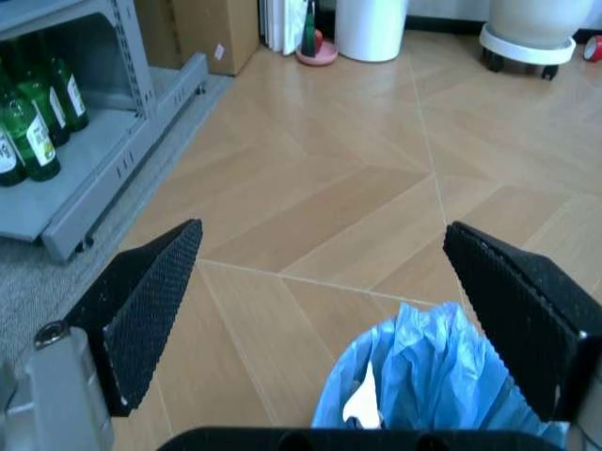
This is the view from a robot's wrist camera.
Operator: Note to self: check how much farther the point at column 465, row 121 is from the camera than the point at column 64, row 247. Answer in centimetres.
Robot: 44.6 centimetres
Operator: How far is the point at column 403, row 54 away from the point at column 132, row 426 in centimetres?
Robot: 158.1 centimetres
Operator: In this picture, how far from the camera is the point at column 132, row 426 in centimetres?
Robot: 48.4 centimetres
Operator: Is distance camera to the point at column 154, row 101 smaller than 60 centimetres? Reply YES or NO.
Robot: NO
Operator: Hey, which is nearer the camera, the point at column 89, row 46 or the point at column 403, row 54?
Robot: the point at column 89, row 46
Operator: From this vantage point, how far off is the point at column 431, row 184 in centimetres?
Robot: 86.0 centimetres
